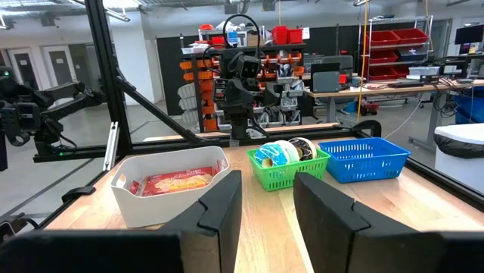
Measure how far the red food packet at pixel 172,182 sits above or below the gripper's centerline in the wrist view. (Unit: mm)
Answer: down by 179 millimeters
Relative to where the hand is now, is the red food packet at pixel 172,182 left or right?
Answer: left
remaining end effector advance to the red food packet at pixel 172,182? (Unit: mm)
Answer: approx. 297 millimeters
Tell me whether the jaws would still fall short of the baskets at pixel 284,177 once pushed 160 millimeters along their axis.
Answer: yes
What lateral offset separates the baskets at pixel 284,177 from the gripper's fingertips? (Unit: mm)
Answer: right by 70 millimeters
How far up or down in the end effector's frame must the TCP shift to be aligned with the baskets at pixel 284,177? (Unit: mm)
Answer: down by 184 millimeters
